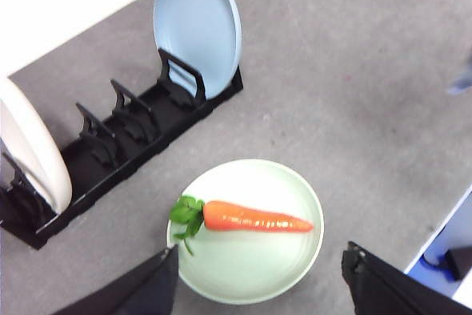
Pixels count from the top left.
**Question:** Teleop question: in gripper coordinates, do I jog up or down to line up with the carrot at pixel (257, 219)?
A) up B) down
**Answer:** B

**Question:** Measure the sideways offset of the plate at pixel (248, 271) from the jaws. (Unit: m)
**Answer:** Left: 0.017 m

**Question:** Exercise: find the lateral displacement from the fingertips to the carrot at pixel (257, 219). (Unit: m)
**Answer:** Left: 0.006 m

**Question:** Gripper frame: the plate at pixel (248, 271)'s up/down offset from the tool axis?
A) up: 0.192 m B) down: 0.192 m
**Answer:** B

